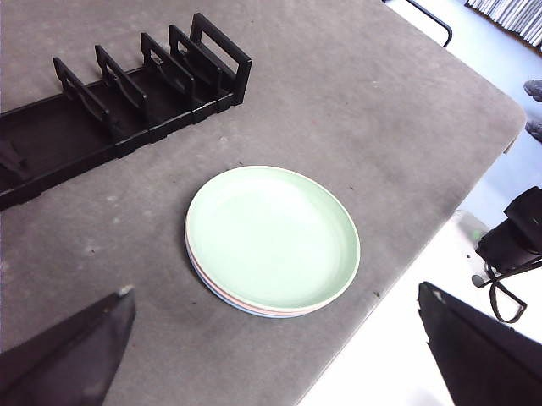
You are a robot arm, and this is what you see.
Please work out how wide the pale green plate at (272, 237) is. 20.7 cm
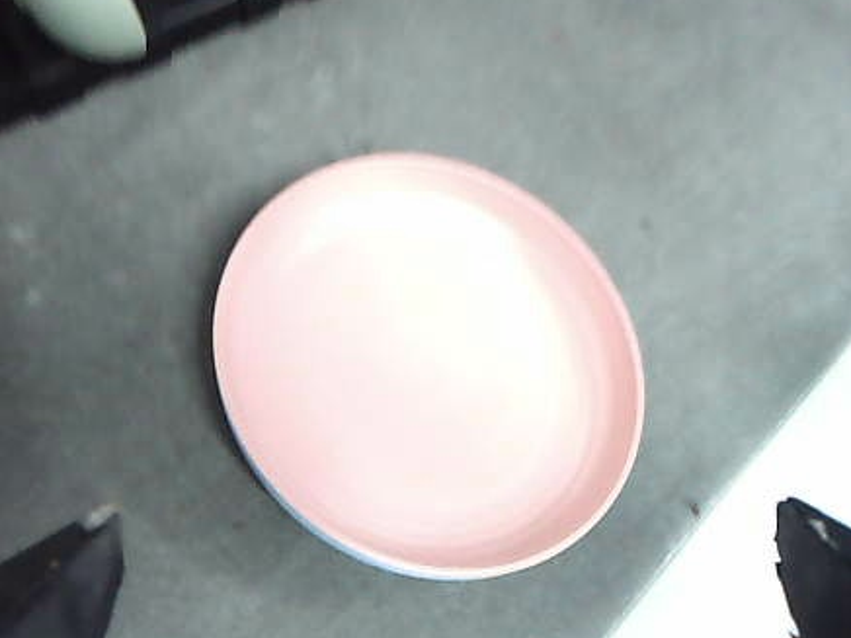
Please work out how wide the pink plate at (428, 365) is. 20.3 cm
